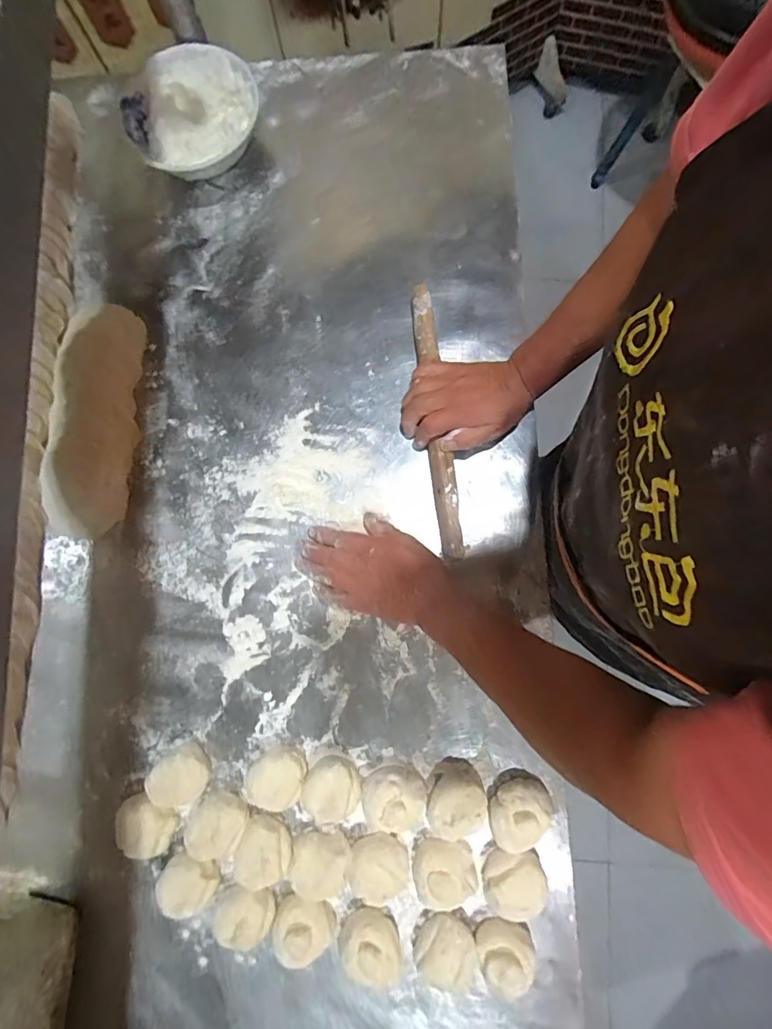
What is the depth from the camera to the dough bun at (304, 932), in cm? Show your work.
Opposite edges: (293, 894), (293, 969)
Physical span across the view ≈ 7.2 cm
Span in the image = 969 - 894 = 75 px
Focal length ≈ 460 px
Distance = focal length × physical span / span in the image = 460 × 7.2 / 75 = 44.2 cm
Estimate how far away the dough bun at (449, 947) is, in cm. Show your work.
Opposite edges: (445, 912), (445, 991)
Physical span across the view ≈ 7.4 cm
Span in the image = 991 - 912 = 79 px
Distance = focal length × physical span / span in the image = 460 × 7.4 / 79 = 43.1 cm
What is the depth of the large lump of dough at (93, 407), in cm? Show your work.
Opposite edges: (109, 303), (77, 539)
Physical span across the view ≈ 27.5 cm
Span in the image = √((109 - 77)² + (539 - 303)²) = 238 px
Distance = focal length × physical span / span in the image = 460 × 27.5 / 238 = 53.2 cm
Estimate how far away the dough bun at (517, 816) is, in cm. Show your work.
Opposite edges: (517, 768), (517, 854)
Physical span across the view ≈ 8.5 cm
Span in the image = 854 - 768 = 86 px
Distance = focal length × physical span / span in the image = 460 × 8.5 / 86 = 45.5 cm
